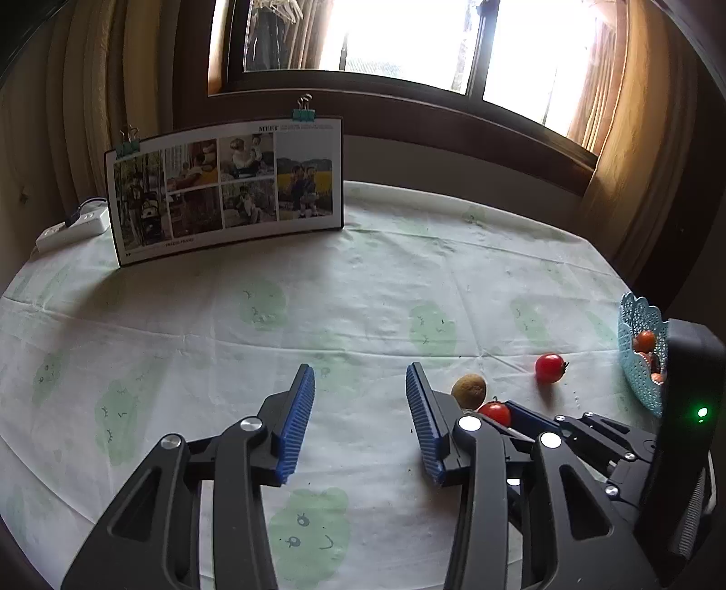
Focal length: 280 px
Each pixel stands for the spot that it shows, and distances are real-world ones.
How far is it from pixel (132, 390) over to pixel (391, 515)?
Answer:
0.204 metres or so.
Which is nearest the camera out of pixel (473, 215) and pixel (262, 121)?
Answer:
Pixel (262, 121) sits closer.
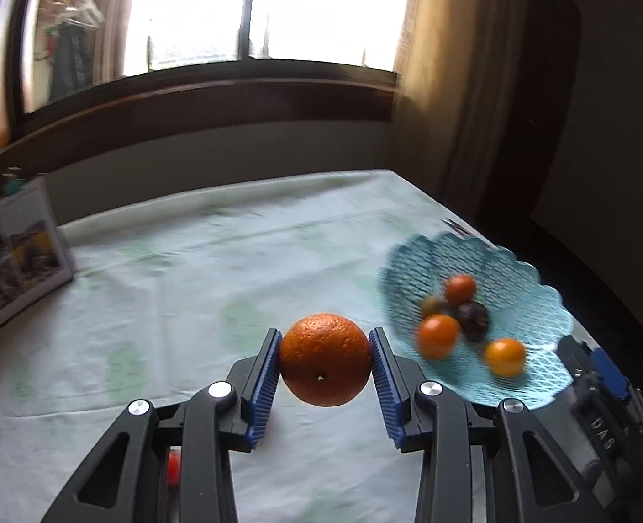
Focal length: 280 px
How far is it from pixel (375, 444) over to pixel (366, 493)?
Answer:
0.040 metres or so.
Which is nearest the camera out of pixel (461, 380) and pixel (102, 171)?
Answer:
Pixel (461, 380) sits closer.
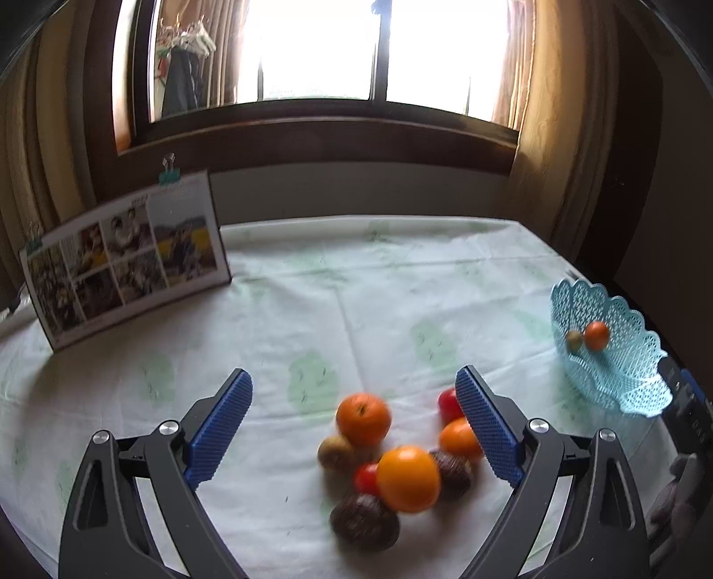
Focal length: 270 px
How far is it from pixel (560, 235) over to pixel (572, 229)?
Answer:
0.077 metres or so.
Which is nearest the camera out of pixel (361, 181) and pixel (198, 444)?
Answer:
Pixel (198, 444) sits closer.
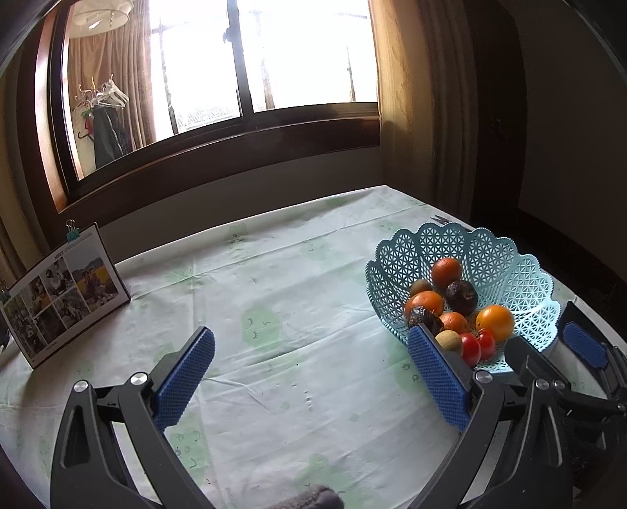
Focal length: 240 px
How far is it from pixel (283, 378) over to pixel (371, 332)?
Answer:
0.099 metres or so.
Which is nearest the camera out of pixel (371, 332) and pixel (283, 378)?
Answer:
Pixel (283, 378) sits closer.
